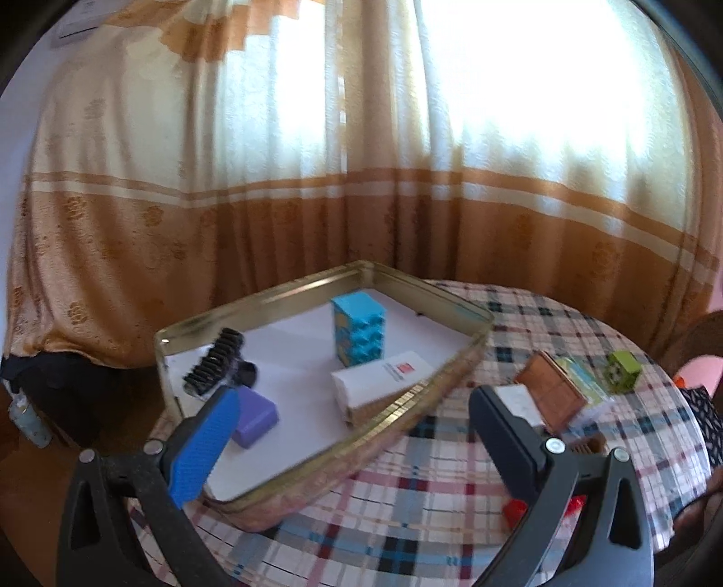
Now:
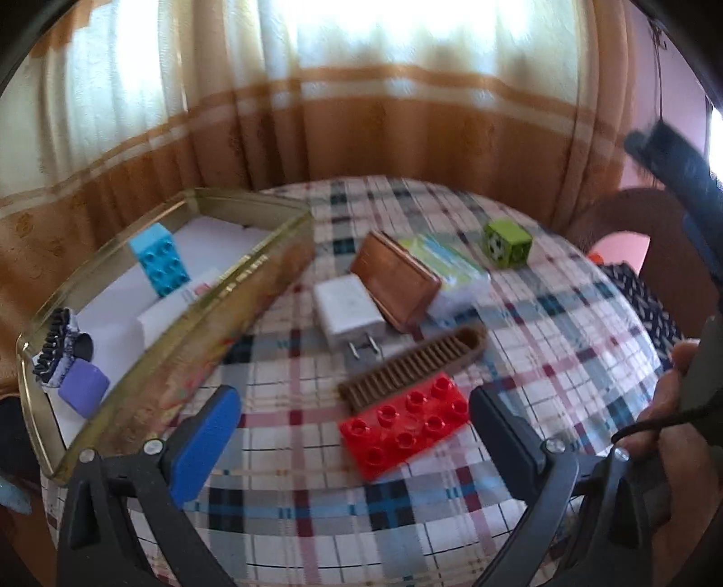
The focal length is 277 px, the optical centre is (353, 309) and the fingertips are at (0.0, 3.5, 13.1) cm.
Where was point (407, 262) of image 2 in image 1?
[567, 382]
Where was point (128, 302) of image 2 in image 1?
[299, 348]
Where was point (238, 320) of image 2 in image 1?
[430, 404]
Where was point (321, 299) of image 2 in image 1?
[503, 401]
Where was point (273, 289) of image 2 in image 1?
[456, 382]
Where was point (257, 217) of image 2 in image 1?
[432, 309]
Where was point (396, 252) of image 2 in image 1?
[559, 372]
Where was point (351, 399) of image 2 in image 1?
[518, 479]
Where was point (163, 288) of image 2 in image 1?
[360, 354]
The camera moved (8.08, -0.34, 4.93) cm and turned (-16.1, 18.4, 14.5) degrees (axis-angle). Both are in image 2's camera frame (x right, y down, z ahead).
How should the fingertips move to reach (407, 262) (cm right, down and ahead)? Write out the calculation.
Match in image 1: (567, 382)
Lens distortion: too large to triangulate
Depth by eye ≈ 17.7 cm
Right of the camera = (x - centre x) · depth / focal length = (407 - 353) · 17.7 / 277 = 3.5 cm
Down from the camera = (y - centre y) · depth / focal length = (262 - 309) · 17.7 / 277 = -3.0 cm
From the fingertips = (right, down, depth) - fingertips = (3.5, -3.0, 17.7) - (0.0, 3.5, 13.1) = (3.5, -6.5, 4.6) cm
Between the fingers? no
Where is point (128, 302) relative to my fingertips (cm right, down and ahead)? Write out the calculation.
Match in image 1: (299, 348)
Lens distortion: too large to triangulate
Depth by eye ≈ 20.3 cm
Right of the camera ≈ -21.9 cm
Down from the camera ≈ -0.7 cm
From the fingertips = (right, down, depth) - fingertips = (-21.9, -0.7, 20.3) - (0.0, 3.5, 13.1) = (-21.9, -4.2, 7.2) cm
Between the fingers? no
